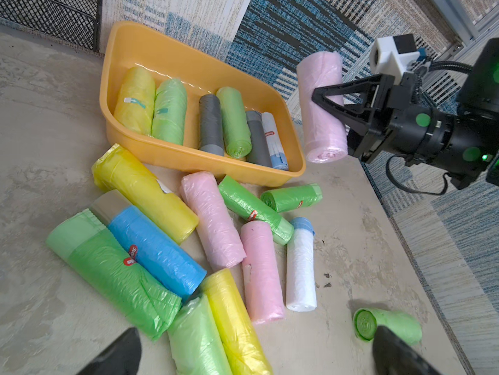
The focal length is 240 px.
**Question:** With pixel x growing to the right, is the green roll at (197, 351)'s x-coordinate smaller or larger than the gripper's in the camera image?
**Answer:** smaller

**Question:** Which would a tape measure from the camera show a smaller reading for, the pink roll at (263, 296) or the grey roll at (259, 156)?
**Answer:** the pink roll

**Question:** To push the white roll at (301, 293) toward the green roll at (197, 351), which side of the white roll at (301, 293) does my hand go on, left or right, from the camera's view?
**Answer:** right

